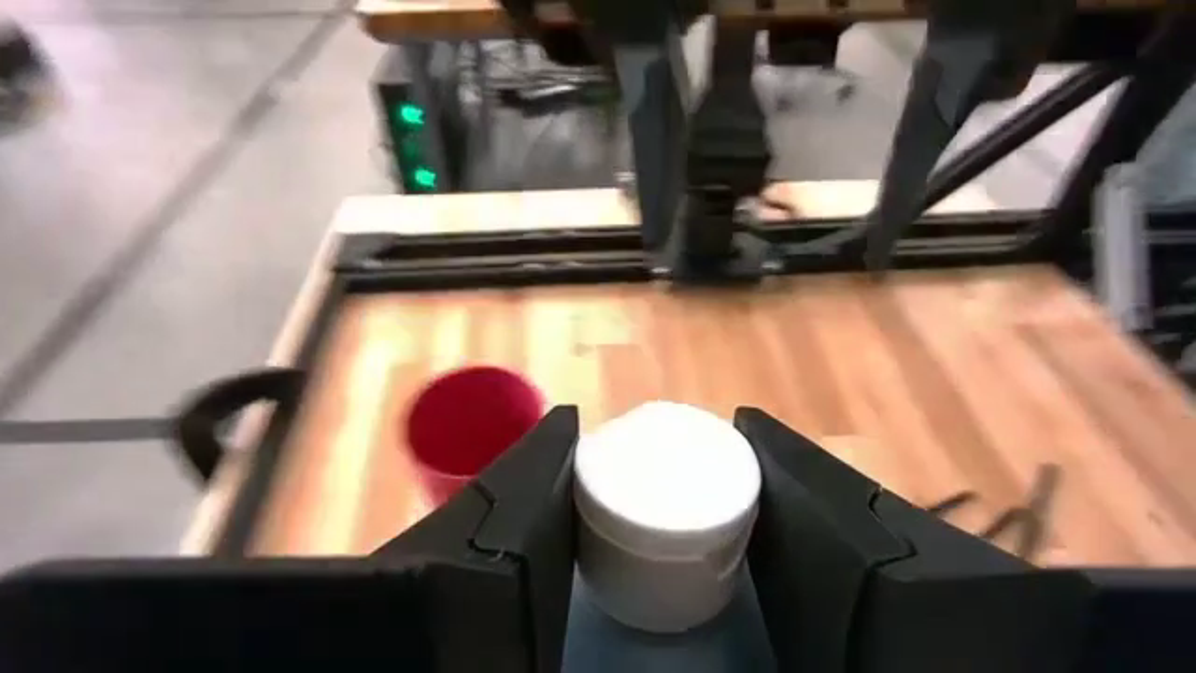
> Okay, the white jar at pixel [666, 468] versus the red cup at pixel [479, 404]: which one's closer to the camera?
It's the white jar.
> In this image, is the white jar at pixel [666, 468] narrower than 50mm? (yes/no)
yes
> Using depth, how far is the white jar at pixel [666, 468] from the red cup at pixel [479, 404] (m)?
About 0.280m, straight-line.
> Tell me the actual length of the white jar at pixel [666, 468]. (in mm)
Probably 34mm.
